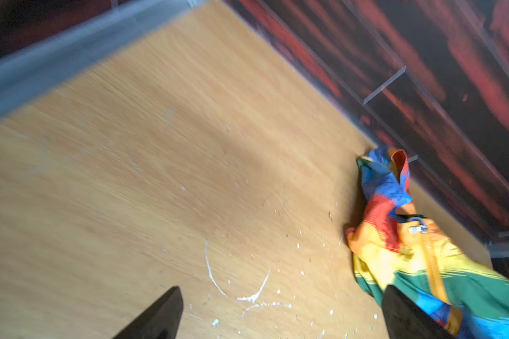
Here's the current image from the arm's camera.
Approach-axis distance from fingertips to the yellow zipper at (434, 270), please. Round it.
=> 16 cm.
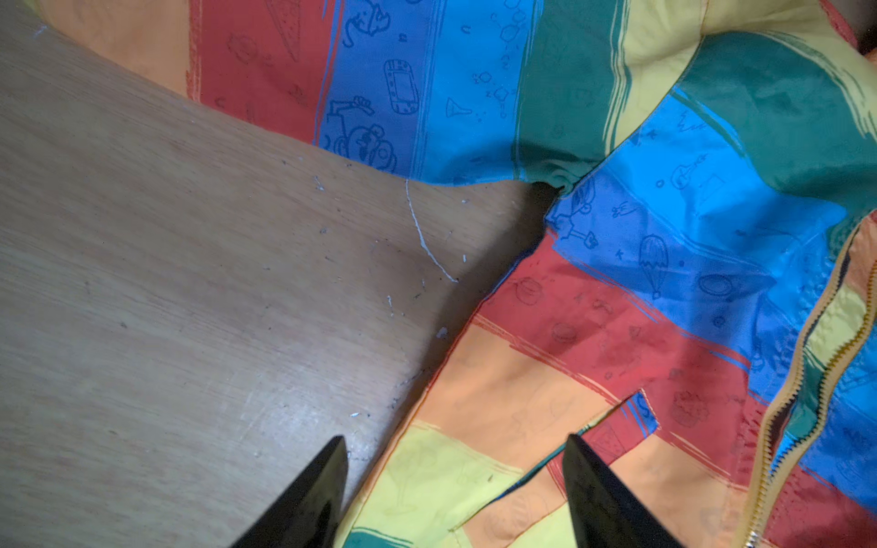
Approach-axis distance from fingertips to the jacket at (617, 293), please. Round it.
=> 10 cm.
